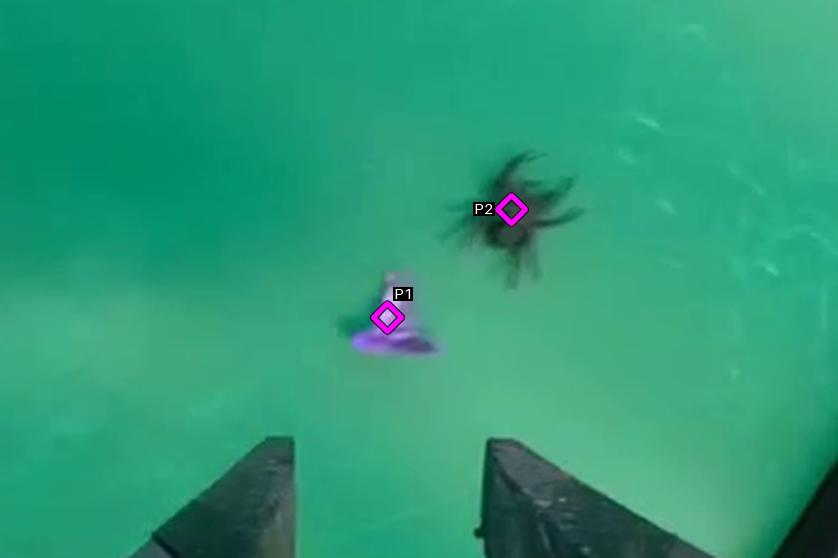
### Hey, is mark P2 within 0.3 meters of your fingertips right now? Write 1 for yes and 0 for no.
1

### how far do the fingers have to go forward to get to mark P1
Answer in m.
0.10 meters.

